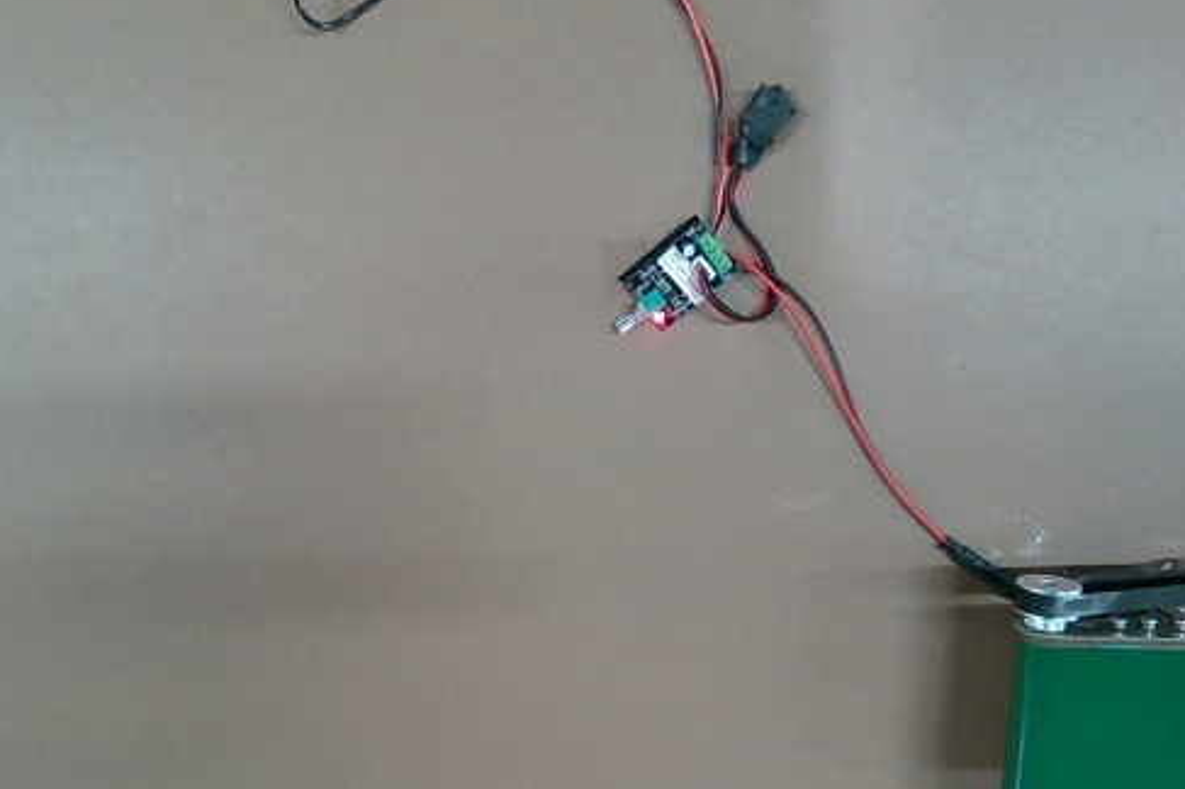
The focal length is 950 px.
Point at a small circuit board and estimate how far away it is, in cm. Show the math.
Pixel: (670, 278)
Edge pixels: (615, 328), (718, 242)
Size in the image = √((718 - 615)² + (328 - 242)²) = 134 px
Real size ≈ 6.5 cm
Depth = focal length × real size / size in the image = 950 × 6.5 / 134 = 46.1 cm
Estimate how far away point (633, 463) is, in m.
0.50
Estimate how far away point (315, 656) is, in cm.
52.6
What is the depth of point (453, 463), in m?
0.50
